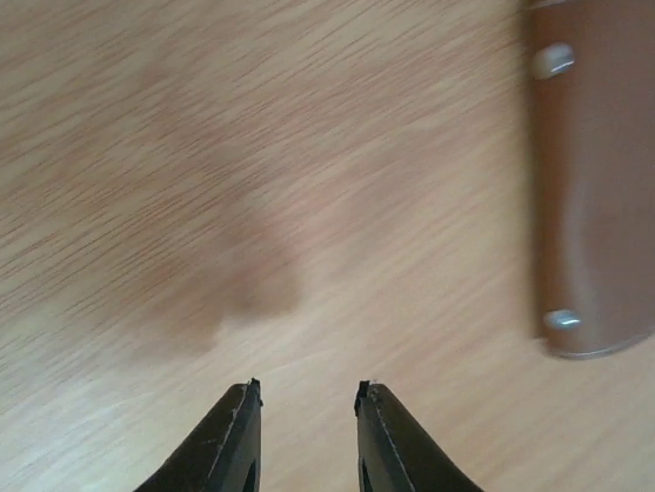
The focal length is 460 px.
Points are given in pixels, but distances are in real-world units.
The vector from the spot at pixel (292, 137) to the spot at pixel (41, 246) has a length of 5 cm.
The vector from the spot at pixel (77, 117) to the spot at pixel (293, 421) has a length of 9 cm.
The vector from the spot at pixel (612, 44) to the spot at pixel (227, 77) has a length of 9 cm.
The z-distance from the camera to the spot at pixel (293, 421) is 12 cm.
